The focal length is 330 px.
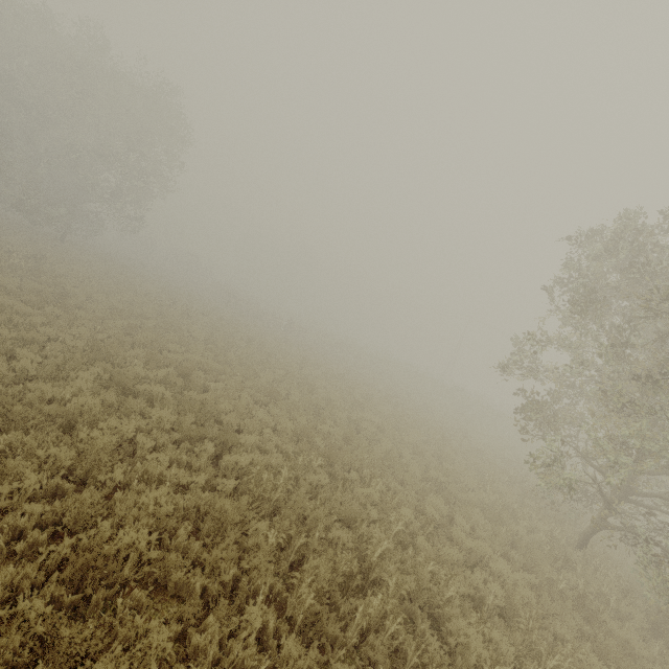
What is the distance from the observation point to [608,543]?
1341 centimetres

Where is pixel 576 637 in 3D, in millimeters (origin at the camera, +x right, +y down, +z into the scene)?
(5251, 6566, 7258)

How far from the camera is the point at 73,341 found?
1061cm

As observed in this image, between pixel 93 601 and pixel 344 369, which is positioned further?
pixel 344 369

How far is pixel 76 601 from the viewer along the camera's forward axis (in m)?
4.07

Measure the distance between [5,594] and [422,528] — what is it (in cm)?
779

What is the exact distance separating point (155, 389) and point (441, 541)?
8674mm

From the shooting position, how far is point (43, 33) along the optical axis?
26406 mm

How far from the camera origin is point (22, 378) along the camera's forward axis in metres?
8.02

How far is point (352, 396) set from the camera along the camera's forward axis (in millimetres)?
19969

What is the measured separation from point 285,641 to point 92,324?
44.6 feet

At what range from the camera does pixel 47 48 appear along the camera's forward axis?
2772 cm

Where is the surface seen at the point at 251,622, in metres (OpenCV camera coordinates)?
(-1.09, 3.77, 4.38)

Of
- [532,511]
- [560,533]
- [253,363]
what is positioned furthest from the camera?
[253,363]

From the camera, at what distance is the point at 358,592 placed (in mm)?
6027

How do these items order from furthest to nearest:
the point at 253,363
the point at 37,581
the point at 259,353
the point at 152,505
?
the point at 259,353
the point at 253,363
the point at 152,505
the point at 37,581

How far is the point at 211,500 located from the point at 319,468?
11.0ft

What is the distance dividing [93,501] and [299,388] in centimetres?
1124

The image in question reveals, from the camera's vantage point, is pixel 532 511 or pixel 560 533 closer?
pixel 560 533

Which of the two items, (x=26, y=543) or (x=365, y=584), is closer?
(x=26, y=543)

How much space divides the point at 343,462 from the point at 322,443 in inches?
69.8
